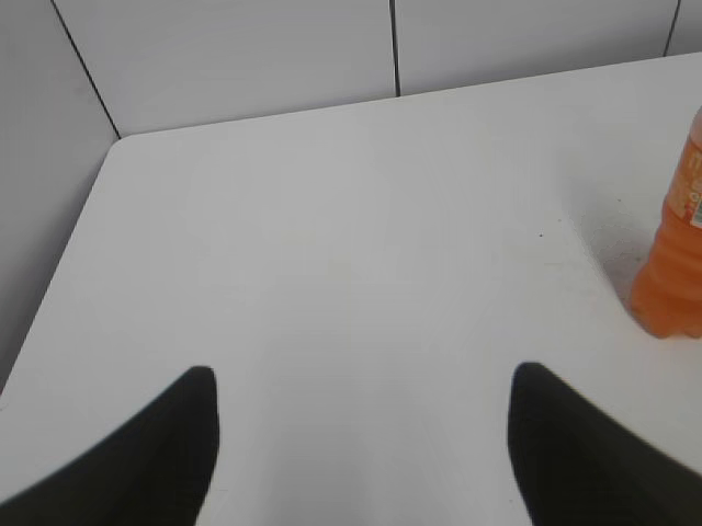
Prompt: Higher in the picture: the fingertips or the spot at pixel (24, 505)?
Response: The fingertips.

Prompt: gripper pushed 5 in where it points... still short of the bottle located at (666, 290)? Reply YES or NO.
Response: YES.

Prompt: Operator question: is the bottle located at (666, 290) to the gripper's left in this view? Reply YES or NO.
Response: NO.

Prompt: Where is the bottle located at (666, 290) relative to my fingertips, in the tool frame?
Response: Right: 8.2 in, down: 3.3 in and forward: 9.2 in.

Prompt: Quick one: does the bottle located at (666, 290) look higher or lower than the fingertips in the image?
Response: Higher.

